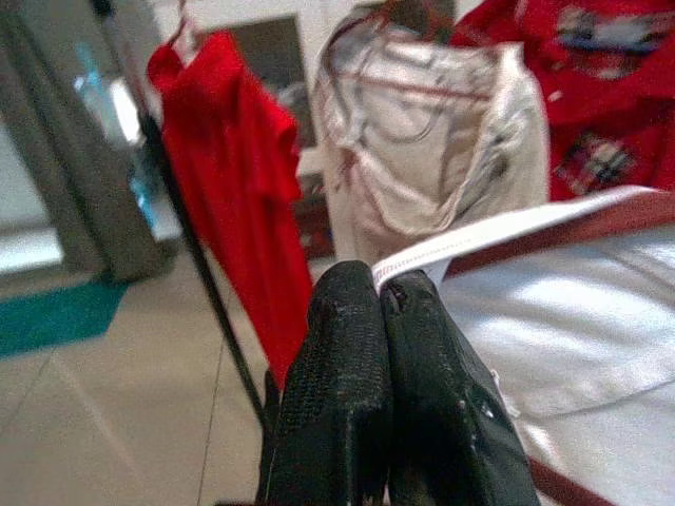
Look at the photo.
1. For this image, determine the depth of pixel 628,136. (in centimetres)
Close to 55.7 cm.
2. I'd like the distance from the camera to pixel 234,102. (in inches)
Its depth is about 19.1 in.
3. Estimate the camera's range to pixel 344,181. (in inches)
Looks like 26.7 in.
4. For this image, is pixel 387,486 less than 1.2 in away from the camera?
No.
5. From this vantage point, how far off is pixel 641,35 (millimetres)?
Pixel 641,35 sits about 515 mm away.
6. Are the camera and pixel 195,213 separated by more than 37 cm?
Yes.
